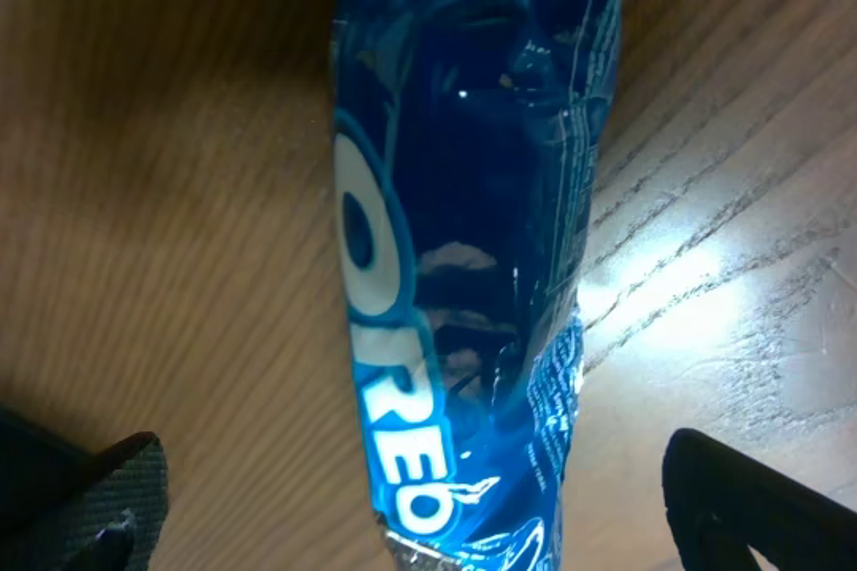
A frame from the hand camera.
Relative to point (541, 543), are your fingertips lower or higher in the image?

higher

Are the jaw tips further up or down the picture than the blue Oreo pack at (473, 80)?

down

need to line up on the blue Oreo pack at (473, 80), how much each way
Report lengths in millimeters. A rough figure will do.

right: 8mm, up: 68mm

